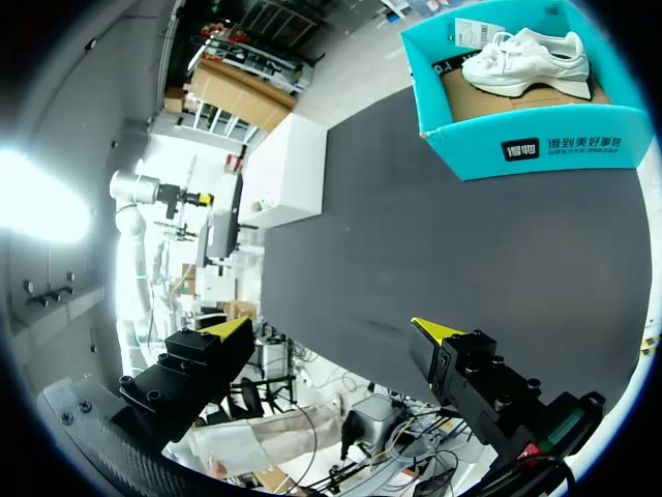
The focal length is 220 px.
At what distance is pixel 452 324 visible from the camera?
308mm

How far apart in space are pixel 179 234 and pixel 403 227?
1695 millimetres

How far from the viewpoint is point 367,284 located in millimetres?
467

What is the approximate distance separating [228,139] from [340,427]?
18.042 ft

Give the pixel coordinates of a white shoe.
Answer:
[528,57]

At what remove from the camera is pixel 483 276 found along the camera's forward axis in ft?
0.925

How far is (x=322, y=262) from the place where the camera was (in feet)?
1.973

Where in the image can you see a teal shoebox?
[538,154]

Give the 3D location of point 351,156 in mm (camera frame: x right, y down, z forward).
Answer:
(54, -237, 564)

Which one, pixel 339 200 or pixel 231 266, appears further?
pixel 231 266

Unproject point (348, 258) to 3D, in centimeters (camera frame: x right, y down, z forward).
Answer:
(4.0, 3.5, 52.6)

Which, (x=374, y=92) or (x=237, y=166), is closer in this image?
(x=374, y=92)

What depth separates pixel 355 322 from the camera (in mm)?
478

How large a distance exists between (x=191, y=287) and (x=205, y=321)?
2.459ft

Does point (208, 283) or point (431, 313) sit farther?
point (208, 283)

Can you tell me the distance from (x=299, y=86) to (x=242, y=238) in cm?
259.4

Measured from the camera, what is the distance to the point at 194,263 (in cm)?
361.3

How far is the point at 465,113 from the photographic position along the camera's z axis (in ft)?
1.014

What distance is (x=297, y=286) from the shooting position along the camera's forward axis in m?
0.683
